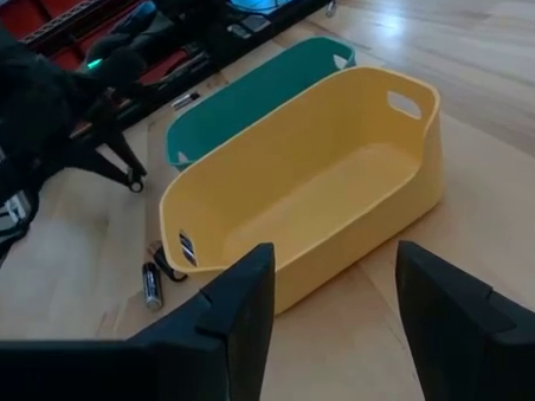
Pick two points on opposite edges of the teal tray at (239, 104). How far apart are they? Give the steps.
Physical size: about 16.0 cm
Edge pixels: (167, 150), (342, 43)
Size in the image = sqrt((342 - 167)^2 + (150 - 43)^2) = 205 px
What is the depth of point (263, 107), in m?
0.349
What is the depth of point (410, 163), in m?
0.240
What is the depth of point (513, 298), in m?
0.159
